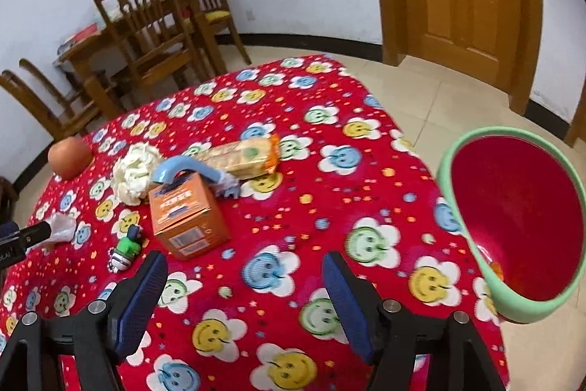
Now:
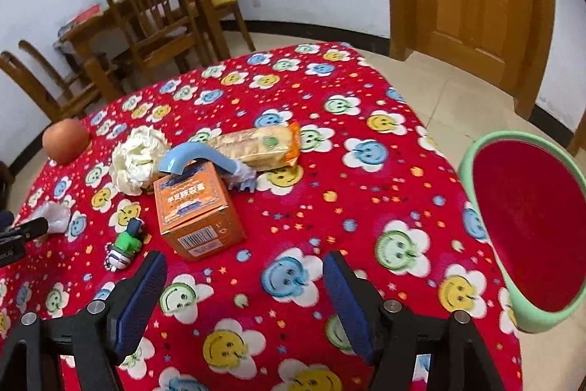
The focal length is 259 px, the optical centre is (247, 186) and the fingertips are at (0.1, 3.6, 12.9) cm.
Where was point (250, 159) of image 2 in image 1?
[233, 169]
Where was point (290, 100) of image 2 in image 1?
[274, 113]
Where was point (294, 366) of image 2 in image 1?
[272, 350]
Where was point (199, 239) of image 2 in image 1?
[188, 239]
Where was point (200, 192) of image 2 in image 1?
[187, 198]
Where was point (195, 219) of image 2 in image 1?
[182, 221]
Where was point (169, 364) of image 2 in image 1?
[163, 351]
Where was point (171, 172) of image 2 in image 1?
[163, 182]
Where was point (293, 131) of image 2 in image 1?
[273, 142]
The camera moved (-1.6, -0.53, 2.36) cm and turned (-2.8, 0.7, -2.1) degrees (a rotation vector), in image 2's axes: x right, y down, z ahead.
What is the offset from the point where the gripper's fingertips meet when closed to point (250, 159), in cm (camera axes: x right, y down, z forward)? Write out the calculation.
Match in image 1: (233, 169)
Lens distortion: small
Corrected for the turn = (233, 169) rotated by (2.8, -0.7, 2.1) degrees = (231, 156)
Shift in x = 231 - 250 = -19 px
Pixels from centre = 231 - 247 = -16 px
Depth = (focal length * move right - pixels from centre * move ahead) / shift = (259 * (-1.6) - (-16) * 2.36) / (-19) = (-414.4 - (-37.76)) / (-19) = -376.64 / (-19) = 19.8 cm
Right of the camera = (x - centre x) * depth / focal length = (250 - 247) * 19.8 / 259 = 0.2 cm
Down from the camera = (y - centre y) * depth / focal length = (159 - 186) * 19.8 / 259 = -2.1 cm
Offset = (right, down, depth) - fingertips = (0.2, -2.1, 19.8) - (0.1, 3.6, 12.9) = (0.1, -5.7, 6.9) cm
Would closing now pinch that exact spot? no
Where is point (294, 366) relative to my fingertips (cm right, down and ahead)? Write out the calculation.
Match in image 1: (272, 350)
Lens distortion: too large to triangulate
Depth by eye: about 11.5 cm
Right of the camera: about 2.6 cm
Down from the camera: about 9.8 cm
Offset = (right, down, depth) - fingertips = (2.6, 9.8, 11.5) - (0.1, 3.6, 12.9) = (2.5, 6.2, -1.4) cm
Would closing now pinch that exact spot? no
